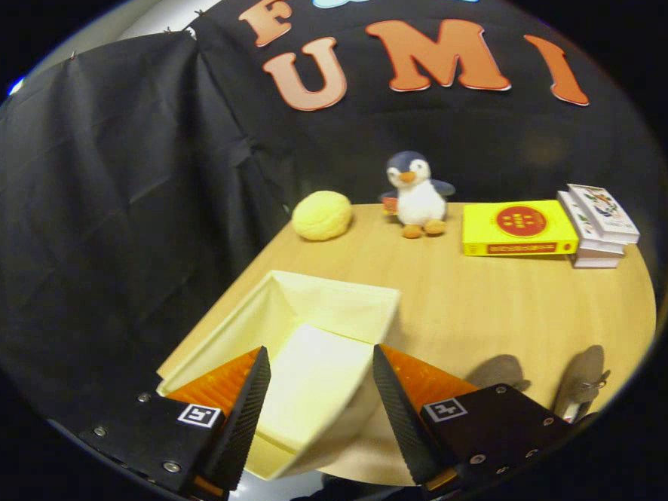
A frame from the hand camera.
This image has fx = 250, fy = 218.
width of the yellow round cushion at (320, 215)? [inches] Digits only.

6.3

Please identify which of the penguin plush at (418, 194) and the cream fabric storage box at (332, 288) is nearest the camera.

cream fabric storage box

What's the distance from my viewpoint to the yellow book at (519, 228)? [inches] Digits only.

15.0

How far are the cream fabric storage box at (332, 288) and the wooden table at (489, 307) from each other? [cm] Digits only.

28.3

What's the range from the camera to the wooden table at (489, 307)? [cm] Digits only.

33.3

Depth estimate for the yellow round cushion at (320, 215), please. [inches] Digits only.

24.2

